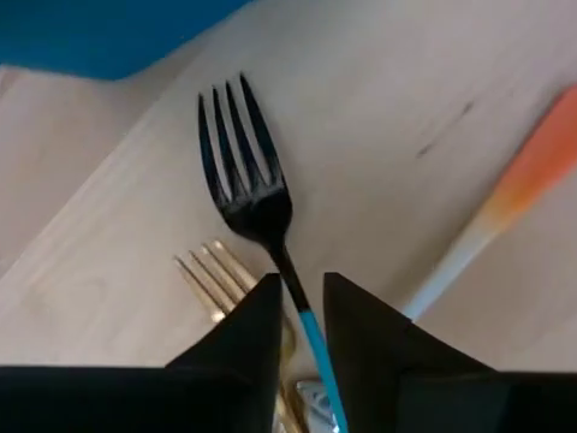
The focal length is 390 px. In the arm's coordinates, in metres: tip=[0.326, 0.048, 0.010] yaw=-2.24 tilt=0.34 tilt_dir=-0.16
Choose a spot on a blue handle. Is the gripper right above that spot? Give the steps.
Blue handle: pixel (313, 331)
Going straight down, the gripper lands at: (305, 274)
Gap right in the image ≈ 0.003 m
Gap up in the image ≈ -0.018 m
Image right, in the arm's axes = (cos(yaw), sin(yaw)) = (cos(-2.24), sin(-2.24)) = (-0.620, -0.784)
Image up, in the arm's axes = (-sin(yaw), cos(yaw)) = (0.784, -0.620)
Move = gap right * image right + gap up * image up = 0.003 * (-0.620, -0.784) + (-0.018) * (0.784, -0.620) = (-0.016, 0.009) m
Goal = tip + move = (0.326, 0.048) + (-0.016, 0.009) = (0.310, 0.057) m
Distance to move = sqrt((-0.016)^2 + 0.009^2) = 0.018 m
Lined up (within 0.02 m)? 0.018 < 0.02, so yes
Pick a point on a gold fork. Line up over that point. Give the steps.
Gold fork: pixel (219, 278)
Going straight down, the gripper lands at: (305, 274)
Gap right in the image ≈ -0.030 m
Gap up in the image ≈ -0.002 m
Image right, in the arm's axes = (cos(yaw), sin(yaw)) = (cos(-2.24), sin(-2.24)) = (-0.620, -0.784)
Image up, in the arm's axes = (-sin(yaw), cos(yaw)) = (0.784, -0.620)
Move = gap right * image right + gap up * image up = -0.030 * (-0.620, -0.784) + (-0.002) * (0.784, -0.620) = (0.017, 0.025) m
Goal = tip + move = (0.326, 0.048) + (0.017, 0.025) = (0.343, 0.073) m
Distance to move = sqrt(0.017^2 + 0.025^2) = 0.030 m
Lined up to begin with (within 0.02 m)? 0.030 >= 0.02, so no
